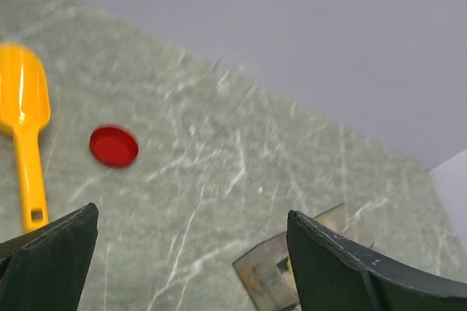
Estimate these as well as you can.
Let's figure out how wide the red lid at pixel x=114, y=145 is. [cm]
Roughly 6.3 cm
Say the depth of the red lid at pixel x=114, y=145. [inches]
Roughly 17.5 in
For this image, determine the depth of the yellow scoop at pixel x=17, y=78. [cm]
Roughly 36.6 cm
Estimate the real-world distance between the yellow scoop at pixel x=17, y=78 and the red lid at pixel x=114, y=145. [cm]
Roughly 13.8 cm
